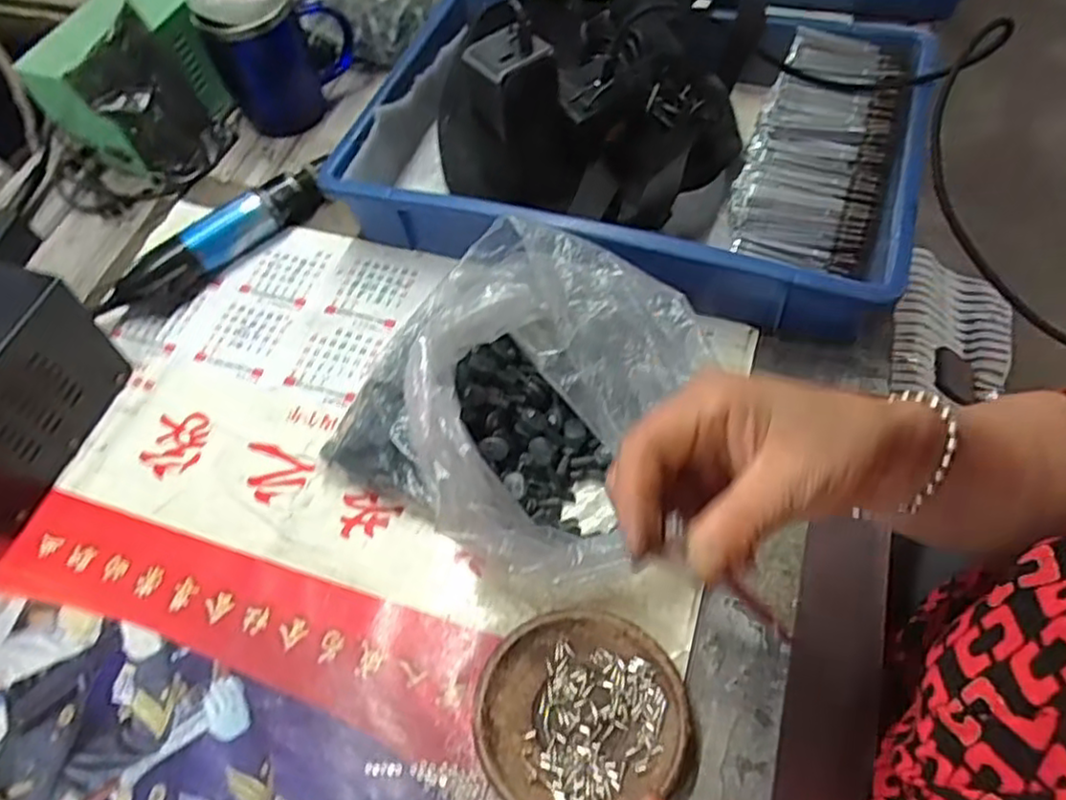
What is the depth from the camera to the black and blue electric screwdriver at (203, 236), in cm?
59.6
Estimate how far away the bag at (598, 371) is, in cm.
45.4
